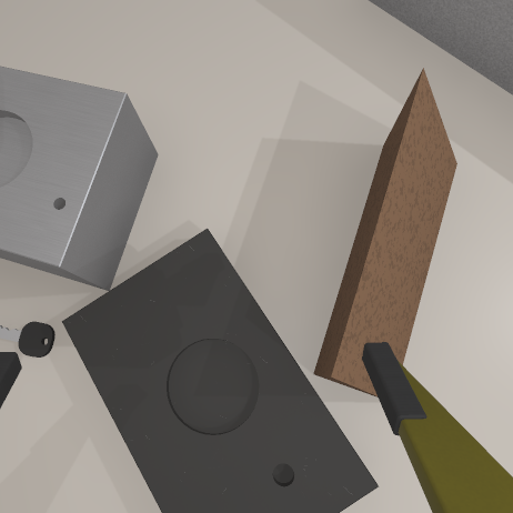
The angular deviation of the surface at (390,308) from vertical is 31 deg.
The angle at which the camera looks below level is 76 deg.
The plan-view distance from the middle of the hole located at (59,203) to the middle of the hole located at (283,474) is 155 millimeters.
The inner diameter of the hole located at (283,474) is 10 millimeters.
